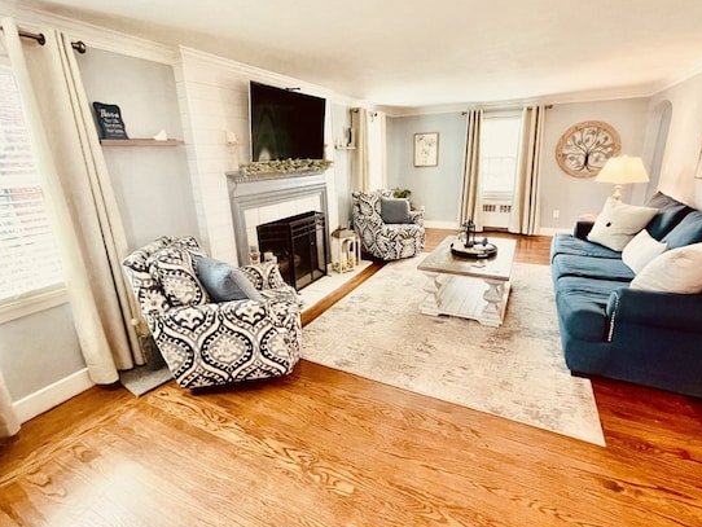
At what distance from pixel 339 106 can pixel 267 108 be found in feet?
6.09

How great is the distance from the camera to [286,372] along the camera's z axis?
224 centimetres

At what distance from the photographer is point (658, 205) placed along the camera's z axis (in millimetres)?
3338

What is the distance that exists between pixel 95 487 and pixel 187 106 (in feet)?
8.15

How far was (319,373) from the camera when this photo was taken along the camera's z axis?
235cm

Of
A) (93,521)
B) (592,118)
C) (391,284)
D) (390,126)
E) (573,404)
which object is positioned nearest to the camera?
(93,521)

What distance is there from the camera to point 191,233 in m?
2.90

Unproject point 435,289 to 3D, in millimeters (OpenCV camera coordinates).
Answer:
(797, 233, 3040)

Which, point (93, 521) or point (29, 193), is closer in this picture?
point (93, 521)

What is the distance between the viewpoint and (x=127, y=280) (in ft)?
7.71

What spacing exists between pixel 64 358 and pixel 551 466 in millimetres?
2911

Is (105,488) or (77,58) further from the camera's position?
(77,58)

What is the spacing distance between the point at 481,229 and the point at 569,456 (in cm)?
489

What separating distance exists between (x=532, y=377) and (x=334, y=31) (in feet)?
8.86

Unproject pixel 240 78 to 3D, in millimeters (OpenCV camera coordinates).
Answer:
(-1012, -1712, 2969)

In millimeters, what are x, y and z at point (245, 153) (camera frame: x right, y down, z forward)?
(-1016, -1077, 3169)

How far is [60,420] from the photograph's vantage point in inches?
82.9

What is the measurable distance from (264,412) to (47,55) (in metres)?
2.41

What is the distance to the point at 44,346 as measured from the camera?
7.06ft

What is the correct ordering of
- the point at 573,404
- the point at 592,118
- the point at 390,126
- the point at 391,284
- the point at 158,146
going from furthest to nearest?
the point at 390,126 → the point at 592,118 → the point at 391,284 → the point at 158,146 → the point at 573,404

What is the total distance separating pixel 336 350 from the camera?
260cm

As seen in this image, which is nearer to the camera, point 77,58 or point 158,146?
point 77,58

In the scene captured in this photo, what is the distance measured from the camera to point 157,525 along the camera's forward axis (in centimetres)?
145
